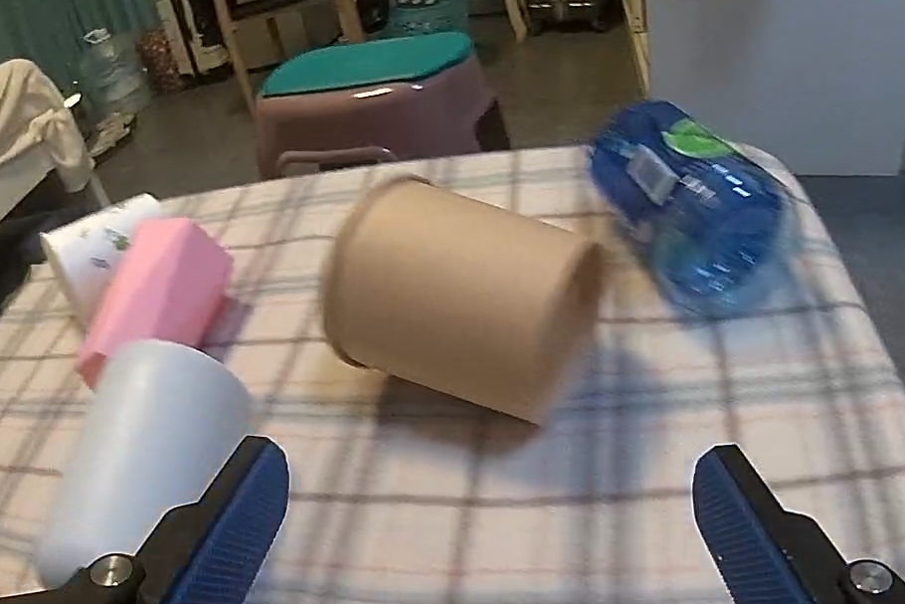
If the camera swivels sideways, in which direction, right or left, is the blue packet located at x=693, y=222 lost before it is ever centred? left
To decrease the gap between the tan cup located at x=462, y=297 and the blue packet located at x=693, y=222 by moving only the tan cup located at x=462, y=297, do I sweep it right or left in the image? right
